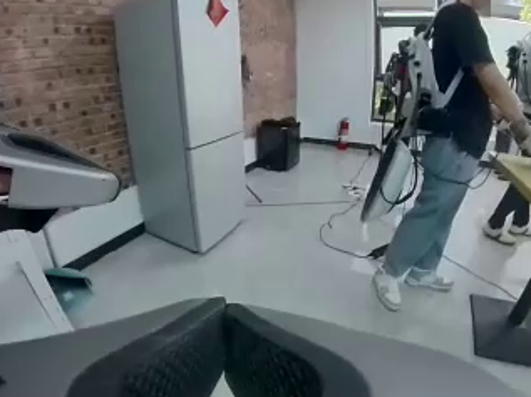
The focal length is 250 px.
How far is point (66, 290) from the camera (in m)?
1.18
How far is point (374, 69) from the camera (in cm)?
313.7
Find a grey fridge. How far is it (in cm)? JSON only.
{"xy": [188, 104], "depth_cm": 114.1}
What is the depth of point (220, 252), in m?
1.51
